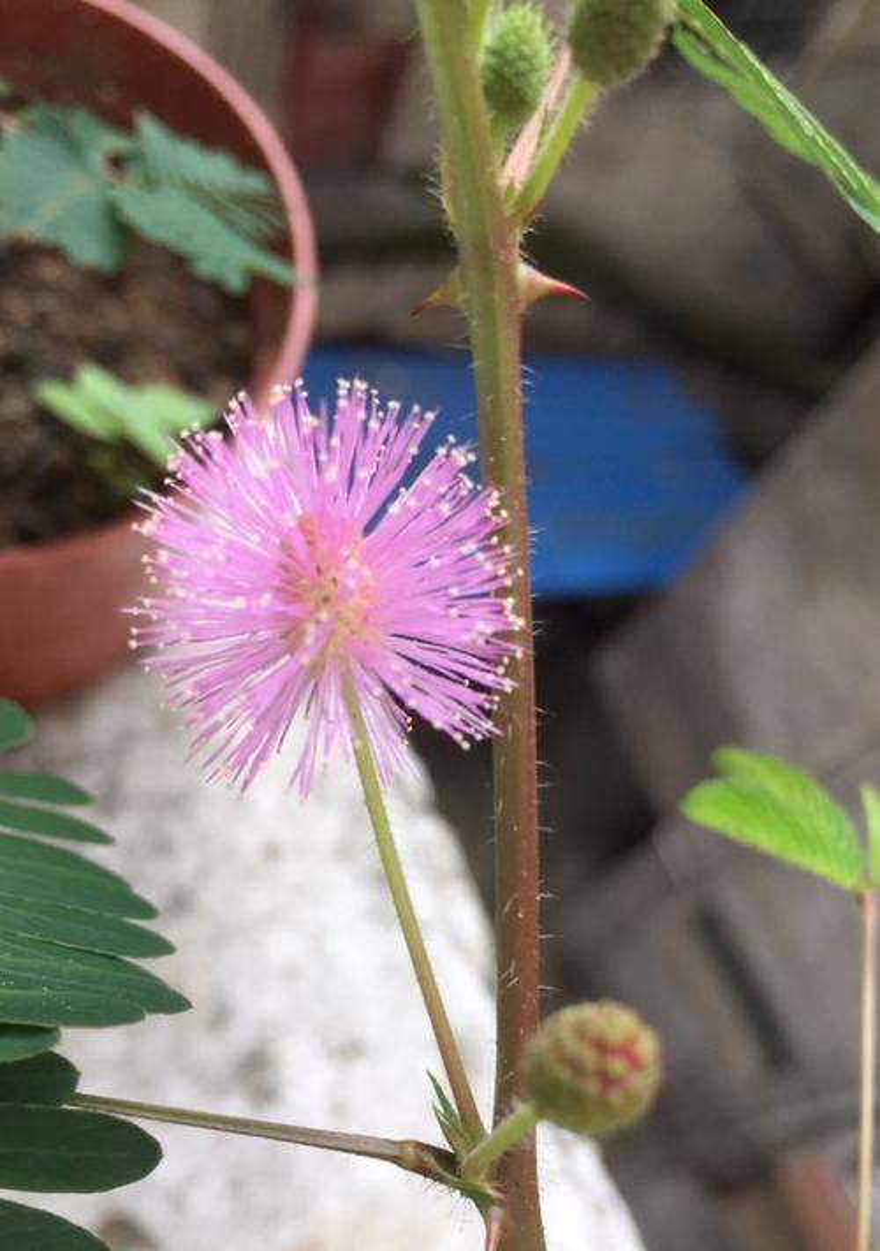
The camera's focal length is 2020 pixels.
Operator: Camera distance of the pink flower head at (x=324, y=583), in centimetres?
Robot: 10.0 centimetres
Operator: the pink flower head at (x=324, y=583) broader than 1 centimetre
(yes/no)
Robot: yes
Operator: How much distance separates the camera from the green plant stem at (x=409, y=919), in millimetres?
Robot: 100 millimetres
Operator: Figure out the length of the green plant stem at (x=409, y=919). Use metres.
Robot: 0.023 metres
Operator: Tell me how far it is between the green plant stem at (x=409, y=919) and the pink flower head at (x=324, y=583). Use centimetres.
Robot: 1.7 centimetres
